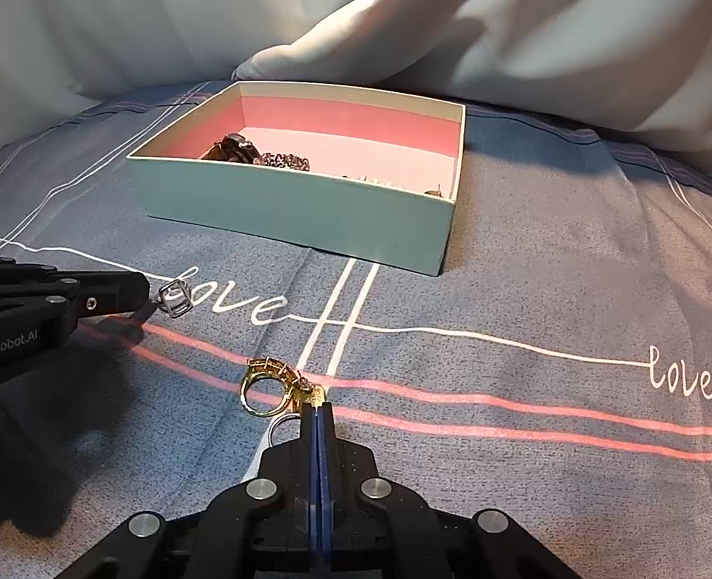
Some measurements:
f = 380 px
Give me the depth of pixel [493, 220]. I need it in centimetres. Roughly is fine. Around 23 centimetres
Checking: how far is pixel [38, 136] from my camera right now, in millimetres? Around 448 millimetres
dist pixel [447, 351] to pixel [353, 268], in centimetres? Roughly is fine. Around 7 centimetres
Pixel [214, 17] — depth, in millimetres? Around 371 millimetres
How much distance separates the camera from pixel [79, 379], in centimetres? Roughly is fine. Around 14 centimetres
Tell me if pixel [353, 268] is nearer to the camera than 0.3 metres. Yes
